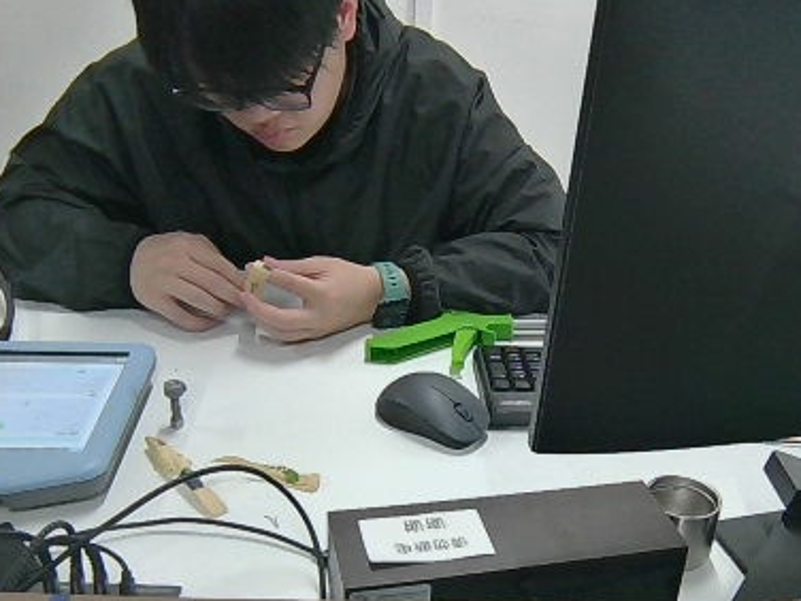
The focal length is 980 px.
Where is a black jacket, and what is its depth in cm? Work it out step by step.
Pixel: (422, 180)
Opposite edges: (25, 137), (536, 153)
Apparent size = √((536 - 25)² + (153 - 137)²) = 511 px
Actual size ≈ 57.4 cm
Distance from the camera = focal length · actual size / apparent size = 980 · 57.4 / 511 = 110.1 cm
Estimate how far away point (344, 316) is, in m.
1.007
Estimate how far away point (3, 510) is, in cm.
71.5
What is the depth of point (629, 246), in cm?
53.0
